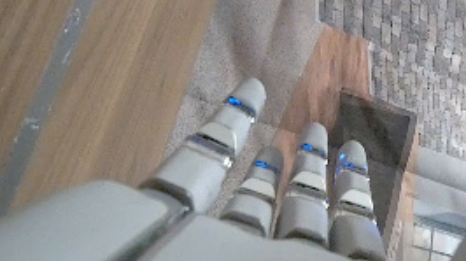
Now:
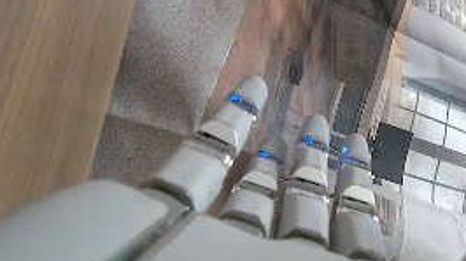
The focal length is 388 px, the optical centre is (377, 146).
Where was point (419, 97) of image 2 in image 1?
[434, 234]
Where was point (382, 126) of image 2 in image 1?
out of view
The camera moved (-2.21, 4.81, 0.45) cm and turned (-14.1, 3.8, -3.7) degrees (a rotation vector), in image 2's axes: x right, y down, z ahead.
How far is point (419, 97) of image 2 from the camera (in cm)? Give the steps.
Match in image 1: (434, 234)
Lens distortion: small, but non-square pixels can throw off triangulation
Depth ~ 58.4 cm
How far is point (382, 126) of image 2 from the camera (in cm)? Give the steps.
Match in image 1: out of view, so can't triangulate
Depth ~ 56.3 cm
